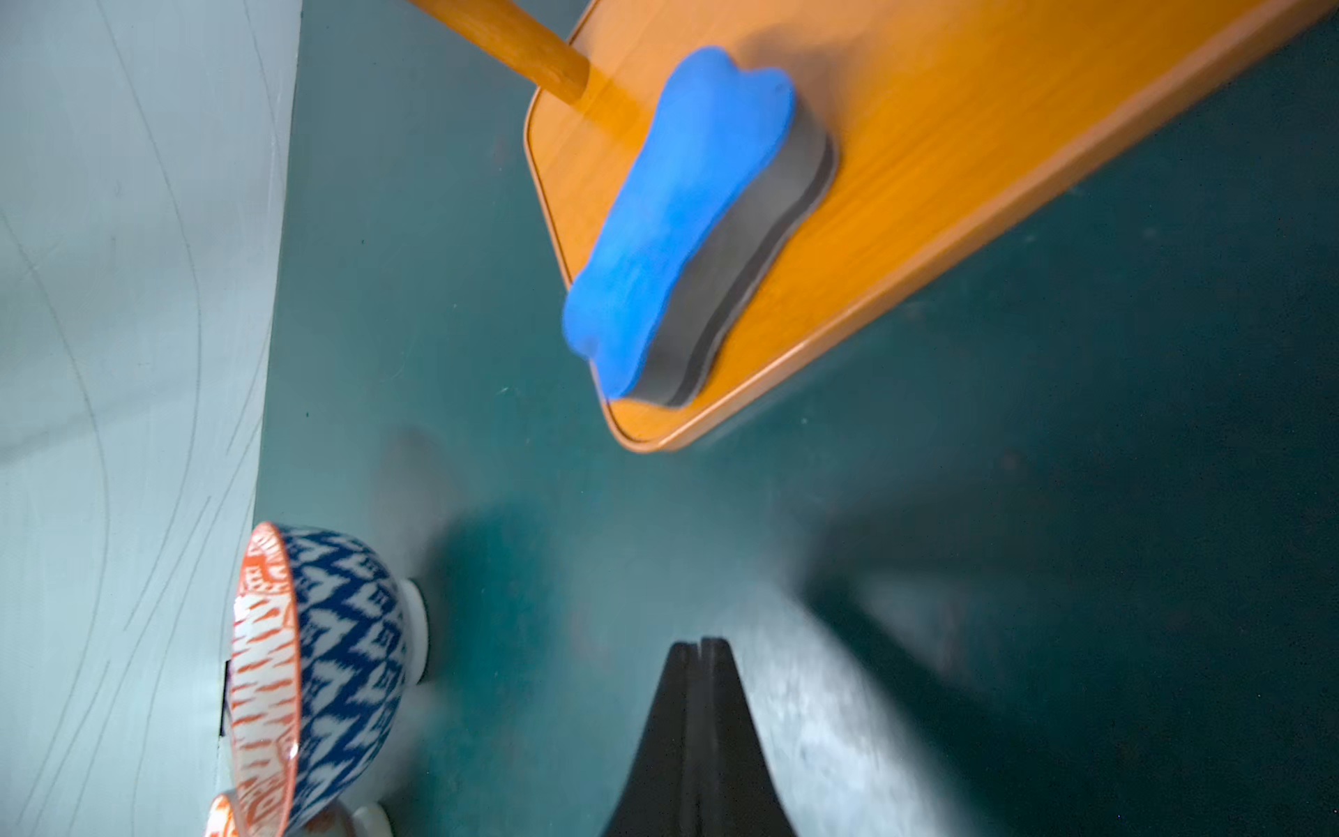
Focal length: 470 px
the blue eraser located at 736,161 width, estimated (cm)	3.8
